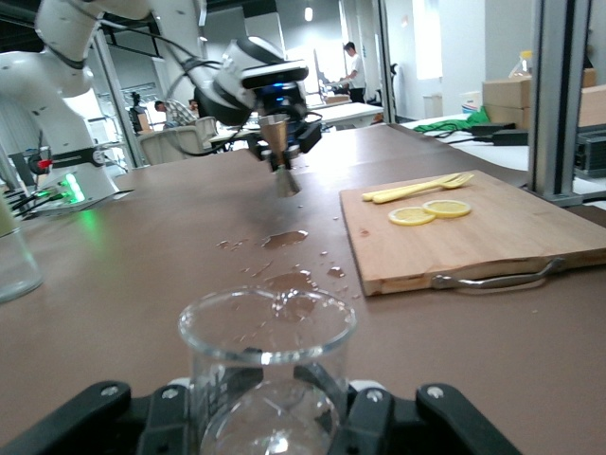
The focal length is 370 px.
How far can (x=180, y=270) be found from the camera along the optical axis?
0.478 meters

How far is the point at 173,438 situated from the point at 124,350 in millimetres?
279

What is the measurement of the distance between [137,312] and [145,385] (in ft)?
0.426

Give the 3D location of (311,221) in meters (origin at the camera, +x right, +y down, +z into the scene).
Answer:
(0.010, -0.012, 0.574)

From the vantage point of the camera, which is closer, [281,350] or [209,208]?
[281,350]

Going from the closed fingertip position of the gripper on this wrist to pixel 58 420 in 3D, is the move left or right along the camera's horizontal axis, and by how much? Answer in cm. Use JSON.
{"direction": "left", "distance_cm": 4.9}

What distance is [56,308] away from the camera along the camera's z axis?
1.424 feet

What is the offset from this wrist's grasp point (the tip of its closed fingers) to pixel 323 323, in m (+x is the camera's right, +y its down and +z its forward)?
(0.017, -0.026, -0.034)

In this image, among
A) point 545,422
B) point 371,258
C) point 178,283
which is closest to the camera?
point 545,422

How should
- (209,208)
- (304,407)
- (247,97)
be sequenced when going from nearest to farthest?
(304,407) → (247,97) → (209,208)

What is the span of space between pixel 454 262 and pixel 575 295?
9.5cm

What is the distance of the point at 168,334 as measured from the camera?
34.1 cm

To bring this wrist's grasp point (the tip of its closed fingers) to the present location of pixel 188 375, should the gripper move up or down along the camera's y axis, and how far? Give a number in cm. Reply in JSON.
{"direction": "down", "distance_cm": 5.2}

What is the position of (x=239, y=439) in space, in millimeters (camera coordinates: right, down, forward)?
(-17, 53, 92)

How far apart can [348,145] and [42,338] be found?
105.1 centimetres

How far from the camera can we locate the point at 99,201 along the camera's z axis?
1.056 metres

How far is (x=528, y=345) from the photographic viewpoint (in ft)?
0.817

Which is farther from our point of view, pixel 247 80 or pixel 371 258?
pixel 247 80

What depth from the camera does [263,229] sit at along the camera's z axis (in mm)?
573

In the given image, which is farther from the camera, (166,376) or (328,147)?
(328,147)

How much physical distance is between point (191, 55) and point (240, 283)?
429mm

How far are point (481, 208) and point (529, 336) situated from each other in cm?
23.0

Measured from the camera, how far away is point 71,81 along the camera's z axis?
35.97 inches

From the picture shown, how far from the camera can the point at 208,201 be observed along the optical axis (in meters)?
0.822

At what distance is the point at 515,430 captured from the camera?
194mm

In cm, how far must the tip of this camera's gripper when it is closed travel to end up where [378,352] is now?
12.8

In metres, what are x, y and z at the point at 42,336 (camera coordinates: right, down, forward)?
(-0.273, 0.111, 0.376)
